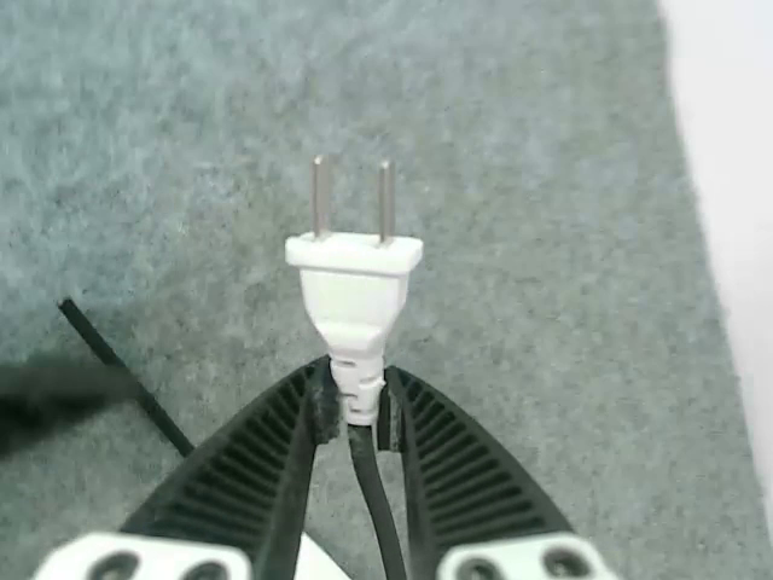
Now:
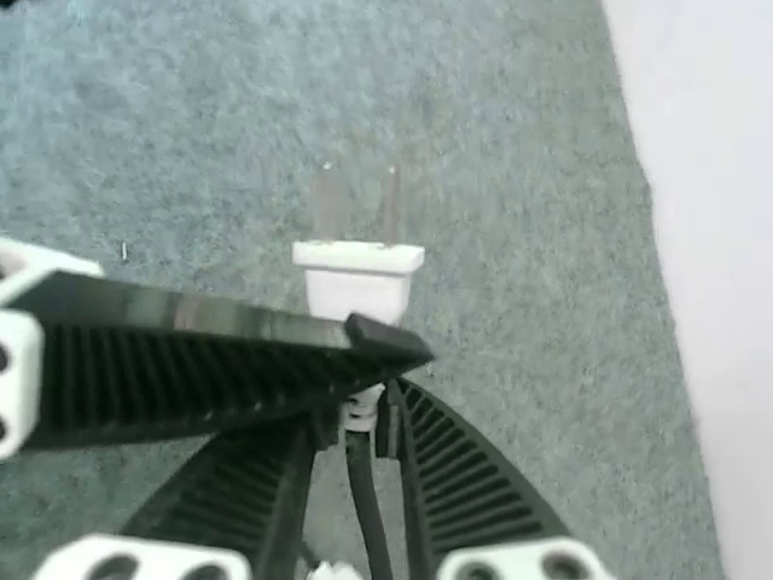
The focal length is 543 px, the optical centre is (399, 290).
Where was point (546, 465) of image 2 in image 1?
[543, 384]
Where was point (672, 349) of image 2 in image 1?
[693, 230]
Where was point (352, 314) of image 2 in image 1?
moved
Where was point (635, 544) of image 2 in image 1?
[654, 460]
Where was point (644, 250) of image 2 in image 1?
[656, 109]
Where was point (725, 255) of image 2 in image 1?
[759, 102]
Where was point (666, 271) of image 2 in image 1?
[684, 133]
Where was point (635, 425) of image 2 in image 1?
[650, 325]
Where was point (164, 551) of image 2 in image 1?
on the gripper
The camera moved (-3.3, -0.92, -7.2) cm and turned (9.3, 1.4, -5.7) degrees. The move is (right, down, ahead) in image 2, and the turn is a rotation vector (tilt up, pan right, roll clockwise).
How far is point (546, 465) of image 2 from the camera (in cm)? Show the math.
Same point in image 1: (543, 384)
Lens distortion: small
Without the rotation = (543, 384) rotated by (-9.3, -1.4, 5.7) degrees = (520, 491)
Parallax in x = 520 - 546 = -26 px
Pixels from centre = 520 - 399 = 121 px
Depth = (focal length * move right - pixels from centre * move ahead) / parallax = (543 * (-3.3) - 121 * (-7.2)) / (-26) = (-1791.9 - (-871.2)) / (-26) = -920.7 / (-26) = 35.4 cm
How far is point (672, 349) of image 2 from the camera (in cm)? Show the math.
Same point in image 1: (693, 230)
Lens distortion: small
Without the rotation = (693, 230) rotated by (-9.3, -1.4, 5.7) degrees = (676, 347)
Parallax in x = 676 - 672 = 4 px, too small to triangulate
Estimated depth ~ 42.7 cm
